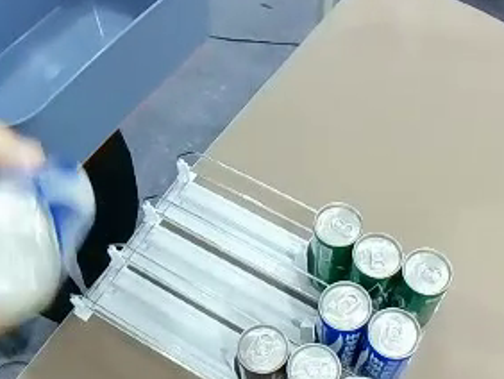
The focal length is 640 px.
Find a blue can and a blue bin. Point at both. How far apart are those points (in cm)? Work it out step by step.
Blue can: at (394, 331), depth ≈ 60.1 cm
Blue bin: at (56, 45), depth ≈ 63.4 cm
Difference in the image plane ≈ 45.3 cm
Depth difference = 63.4 - 60.1 = 3.3 cm
Distance = √(difference in the image plane² + depth difference²) = √(45.3² + 3.3²) = 45.4 cm
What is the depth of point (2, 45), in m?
0.611
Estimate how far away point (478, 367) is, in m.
0.726
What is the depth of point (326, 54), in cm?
94.6
